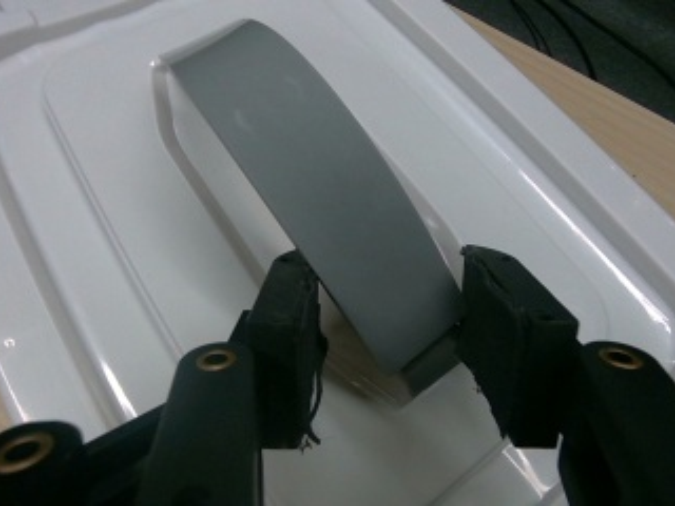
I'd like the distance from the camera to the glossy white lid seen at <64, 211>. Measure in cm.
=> Somewhere near 27.5 cm.
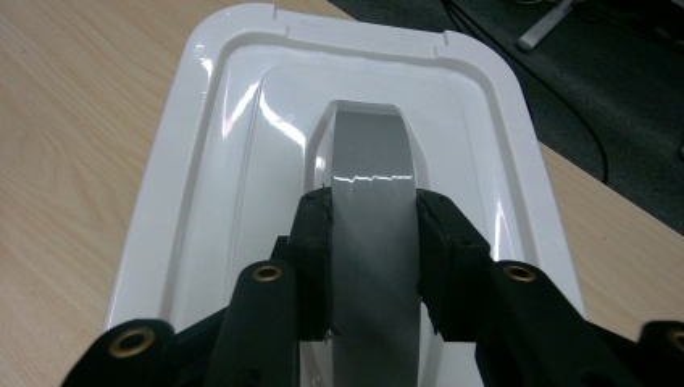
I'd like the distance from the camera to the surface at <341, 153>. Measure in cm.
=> Somewhere near 11.5 cm.
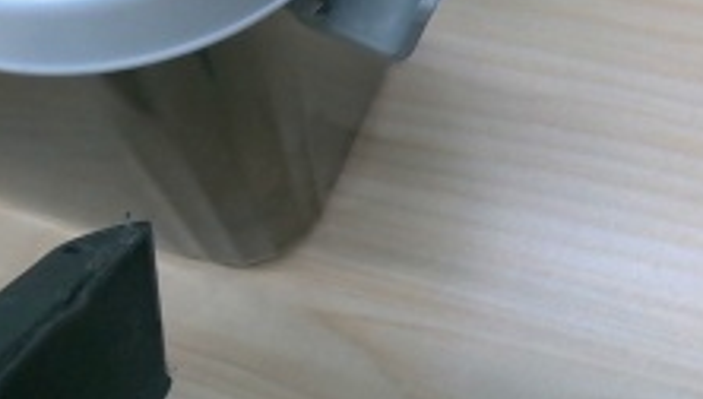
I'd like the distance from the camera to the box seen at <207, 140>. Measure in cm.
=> Somewhere near 14.6 cm.
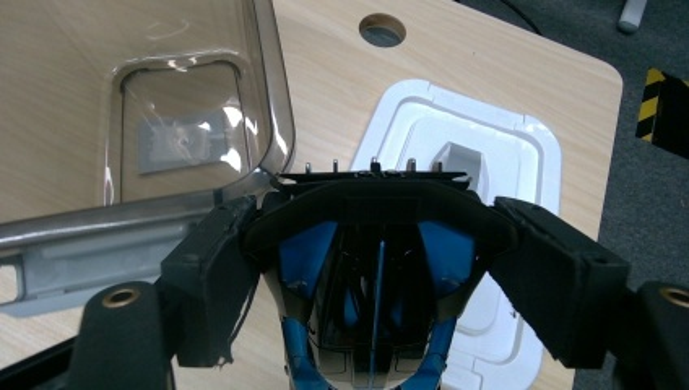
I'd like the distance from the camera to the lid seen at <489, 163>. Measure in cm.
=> Somewhere near 30.9 cm.
